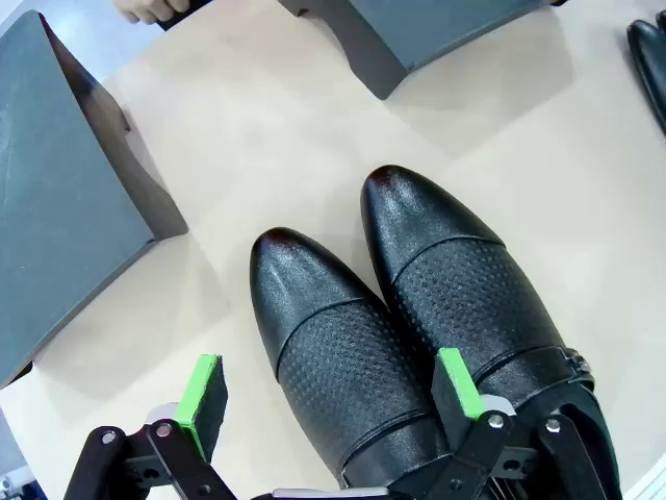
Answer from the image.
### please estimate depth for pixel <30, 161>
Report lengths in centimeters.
19.5cm

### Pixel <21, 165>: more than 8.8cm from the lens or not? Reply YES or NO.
YES

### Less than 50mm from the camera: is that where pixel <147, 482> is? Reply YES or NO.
NO

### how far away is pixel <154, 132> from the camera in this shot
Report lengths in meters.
0.284m

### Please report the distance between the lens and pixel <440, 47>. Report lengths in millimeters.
207mm

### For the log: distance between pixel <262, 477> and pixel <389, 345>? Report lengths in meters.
0.149m

